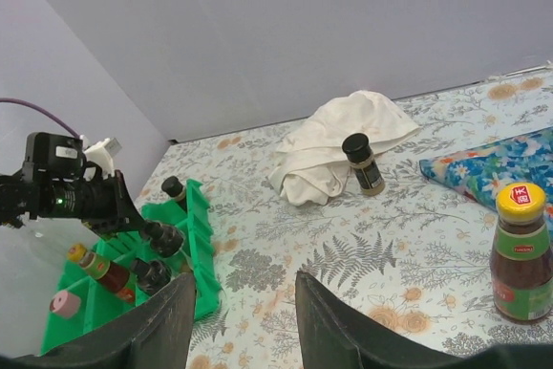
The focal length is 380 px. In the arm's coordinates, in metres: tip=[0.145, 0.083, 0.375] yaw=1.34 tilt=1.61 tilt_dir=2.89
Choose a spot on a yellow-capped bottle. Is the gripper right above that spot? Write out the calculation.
Yellow-capped bottle: pixel (521, 260)
Going straight down, the gripper lands: below the image
Gap right in the image ≈ 0.145 m
Gap up in the image ≈ 0.119 m
Image right, in the arm's axes = (cos(yaw), sin(yaw)) = (cos(1.34), sin(1.34)) = (0.229, 0.973)
Image up, in the arm's axes = (-sin(yaw), cos(yaw)) = (-0.973, 0.229)
Move = gap right × image right + gap up × image up = 0.145 × (0.229, 0.973) + 0.119 × (-0.973, 0.229) = (-0.083, 0.168) m
New position = tip + move = (0.145, 0.083) + (-0.083, 0.168) = (0.062, 0.251) m
Length of the move = √((-0.083)² + 0.168²) = 0.187 m
Lined up (within 0.02 m)? 0.187 ≥ 0.02, so no
